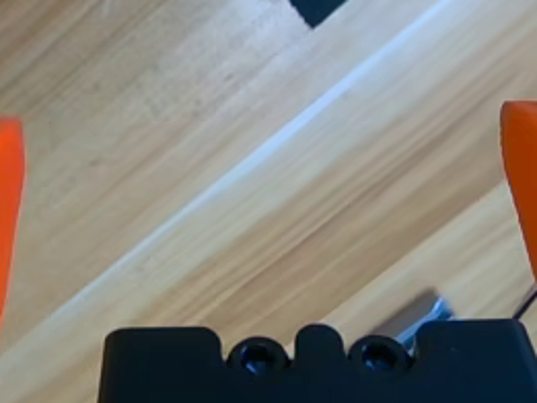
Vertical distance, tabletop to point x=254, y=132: 0 cm
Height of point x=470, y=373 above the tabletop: 28 cm
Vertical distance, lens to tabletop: 34 cm
